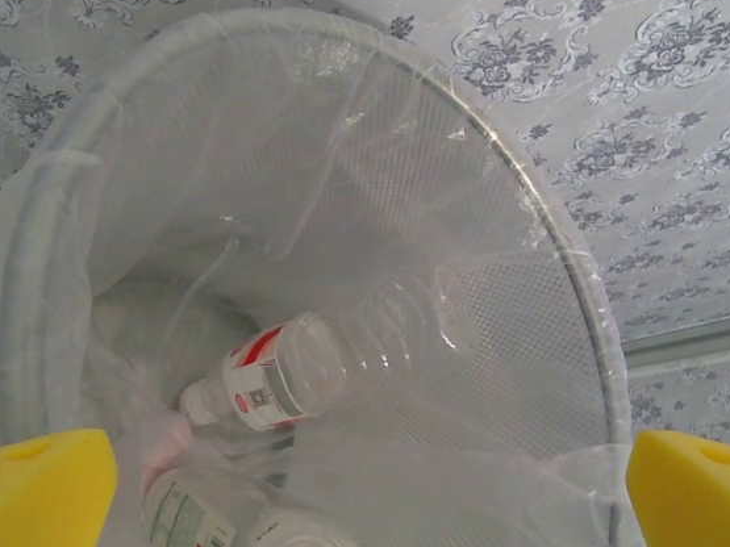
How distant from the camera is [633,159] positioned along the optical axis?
0.337 metres

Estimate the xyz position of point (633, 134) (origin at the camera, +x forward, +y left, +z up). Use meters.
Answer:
(0.313, -0.164, 0.085)

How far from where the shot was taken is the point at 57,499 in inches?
3.11

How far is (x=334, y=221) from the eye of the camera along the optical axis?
0.322 m

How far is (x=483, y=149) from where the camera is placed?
0.853ft

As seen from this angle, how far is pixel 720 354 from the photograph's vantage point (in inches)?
25.06

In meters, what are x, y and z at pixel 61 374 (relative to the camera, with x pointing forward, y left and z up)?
(0.102, 0.060, -0.020)

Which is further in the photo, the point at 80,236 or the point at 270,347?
the point at 270,347

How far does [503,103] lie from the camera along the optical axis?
29.0 centimetres

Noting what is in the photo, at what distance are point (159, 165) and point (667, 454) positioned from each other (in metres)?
0.200

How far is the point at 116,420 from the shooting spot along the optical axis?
349mm

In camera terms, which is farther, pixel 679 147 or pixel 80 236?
pixel 679 147

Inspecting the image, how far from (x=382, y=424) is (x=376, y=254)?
10.8 centimetres

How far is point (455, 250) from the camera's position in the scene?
0.296 m

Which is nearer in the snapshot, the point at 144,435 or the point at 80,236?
the point at 80,236

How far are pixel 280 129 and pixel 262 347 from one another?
0.475 ft
